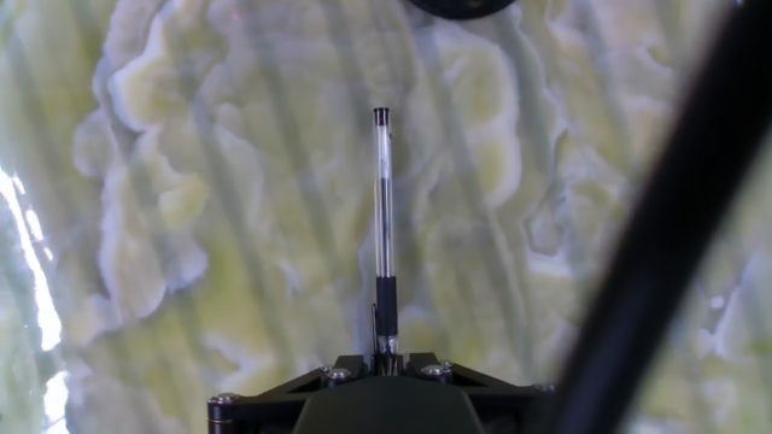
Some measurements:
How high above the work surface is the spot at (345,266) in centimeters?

0.0 cm.

